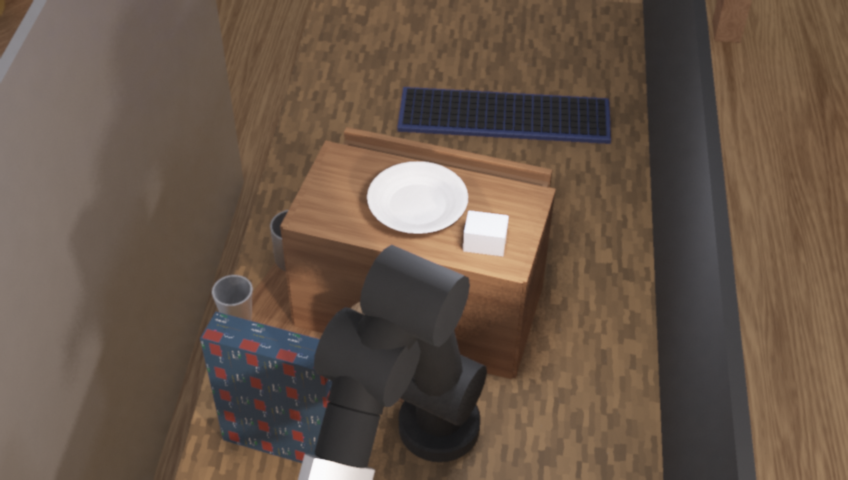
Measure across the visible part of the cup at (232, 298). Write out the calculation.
Actual size ≈ 6.3 cm
Edge pixels: (214, 298), (251, 298)
Apparent size = 251 − 214 = 37 px
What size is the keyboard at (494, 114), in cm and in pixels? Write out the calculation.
Actual size ≈ 42.9 cm
Edge pixels: (400, 109), (609, 121)
Apparent size = √((609 − 400)² + (121 − 109)²) = 209 px
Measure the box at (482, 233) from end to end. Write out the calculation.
Actual size ≈ 6.2 cm
Edge pixels: (464, 231), (505, 236)
Apparent size = √((505 − 464)² + (236 − 231)²) = 41 px
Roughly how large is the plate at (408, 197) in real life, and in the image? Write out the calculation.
Actual size ≈ 15.9 cm
Edge pixels: (368, 197), (467, 197)
Apparent size = 467 − 368 = 99 px
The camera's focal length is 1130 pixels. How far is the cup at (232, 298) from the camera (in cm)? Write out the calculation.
Distance from the camera = focal length × actual size ÷ apparent size = 1130 × 6.3 ÷ 37 = 192.4 cm
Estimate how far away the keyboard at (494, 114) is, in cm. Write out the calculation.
Distance from the camera = focal length × actual size ÷ apparent size = 1130 × 42.9 ÷ 209 = 231.9 cm
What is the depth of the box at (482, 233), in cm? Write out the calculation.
Distance from the camera = focal length × actual size ÷ apparent size = 1130 × 6.2 ÷ 41 = 170.9 cm
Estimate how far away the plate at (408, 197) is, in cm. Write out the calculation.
Distance from the camera = focal length × actual size ÷ apparent size = 1130 × 15.9 ÷ 99 = 181.5 cm
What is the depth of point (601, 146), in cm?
229.2
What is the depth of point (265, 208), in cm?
216.7
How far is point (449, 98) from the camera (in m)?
2.364
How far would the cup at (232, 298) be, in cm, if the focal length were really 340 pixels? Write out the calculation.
Distance from the camera = focal length × actual size ÷ apparent size = 340 × 6.3 ÷ 37 = 57.9 cm
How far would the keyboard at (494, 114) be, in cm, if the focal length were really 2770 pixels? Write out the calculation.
Distance from the camera = focal length × actual size ÷ apparent size = 2770 × 42.9 ÷ 209 = 568.6 cm
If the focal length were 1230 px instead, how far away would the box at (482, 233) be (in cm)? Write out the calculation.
Distance from the camera = focal length × actual size ÷ apparent size = 1230 × 6.2 ÷ 41 = 186.0 cm
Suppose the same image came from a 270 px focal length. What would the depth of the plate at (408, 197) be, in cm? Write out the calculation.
Distance from the camera = focal length × actual size ÷ apparent size = 270 × 15.9 ÷ 99 = 43.4 cm
